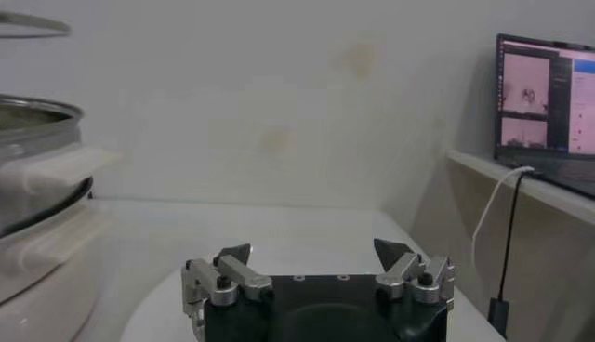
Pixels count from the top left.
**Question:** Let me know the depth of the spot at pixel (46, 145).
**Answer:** 24 cm

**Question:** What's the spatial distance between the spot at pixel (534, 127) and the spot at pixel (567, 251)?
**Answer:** 39 cm

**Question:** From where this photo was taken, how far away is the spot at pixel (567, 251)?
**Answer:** 79 cm

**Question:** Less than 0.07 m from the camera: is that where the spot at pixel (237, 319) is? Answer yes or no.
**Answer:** no

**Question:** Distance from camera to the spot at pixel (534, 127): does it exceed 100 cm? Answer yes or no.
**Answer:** no

